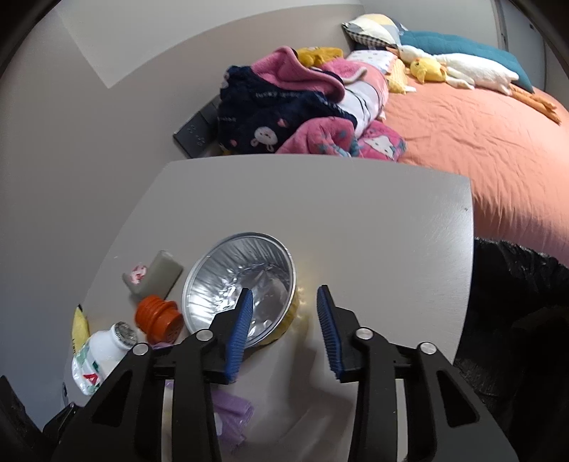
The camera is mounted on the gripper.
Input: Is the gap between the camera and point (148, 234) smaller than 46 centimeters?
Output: yep
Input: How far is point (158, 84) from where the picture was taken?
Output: 30.7 centimeters
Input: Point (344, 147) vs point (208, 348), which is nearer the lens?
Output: point (208, 348)
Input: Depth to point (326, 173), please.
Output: 20.3 centimeters
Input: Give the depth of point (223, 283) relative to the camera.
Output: 16.6 centimeters
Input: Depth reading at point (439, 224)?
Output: 13.5 centimeters
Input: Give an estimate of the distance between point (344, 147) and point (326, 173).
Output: 15.2 centimeters
